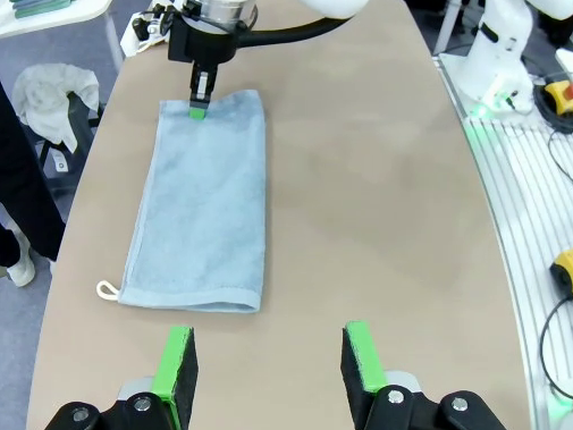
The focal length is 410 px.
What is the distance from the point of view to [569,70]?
94.1 cm

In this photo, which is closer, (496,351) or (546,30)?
(496,351)

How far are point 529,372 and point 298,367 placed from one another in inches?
16.54

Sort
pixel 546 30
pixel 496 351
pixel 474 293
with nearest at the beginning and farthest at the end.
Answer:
pixel 496 351, pixel 474 293, pixel 546 30

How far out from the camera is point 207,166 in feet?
1.88

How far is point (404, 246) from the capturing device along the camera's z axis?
20.38 inches

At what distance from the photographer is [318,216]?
1.760 feet

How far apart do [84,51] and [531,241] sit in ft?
8.13

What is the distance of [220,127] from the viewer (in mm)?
615

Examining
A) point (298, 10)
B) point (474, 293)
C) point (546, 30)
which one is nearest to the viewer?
point (474, 293)

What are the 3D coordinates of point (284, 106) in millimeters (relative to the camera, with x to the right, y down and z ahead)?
(-3, -176, 649)

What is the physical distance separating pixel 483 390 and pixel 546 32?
10.900 feet

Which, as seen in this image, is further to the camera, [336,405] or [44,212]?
[44,212]

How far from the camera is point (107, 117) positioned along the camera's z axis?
0.63 m

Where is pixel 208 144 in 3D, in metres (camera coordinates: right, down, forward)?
(-0.115, -0.105, 0.595)

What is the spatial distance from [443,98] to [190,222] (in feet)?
1.62

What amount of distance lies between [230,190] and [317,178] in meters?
0.12

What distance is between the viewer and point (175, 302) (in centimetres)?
45.8

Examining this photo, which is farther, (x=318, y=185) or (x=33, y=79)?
(x=33, y=79)

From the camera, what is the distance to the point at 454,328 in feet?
1.51

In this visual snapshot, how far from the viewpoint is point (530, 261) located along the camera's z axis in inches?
26.56

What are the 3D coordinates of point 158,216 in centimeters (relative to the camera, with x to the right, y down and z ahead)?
(-16.9, 0.1, 52.5)

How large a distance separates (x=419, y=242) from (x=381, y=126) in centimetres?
21.1
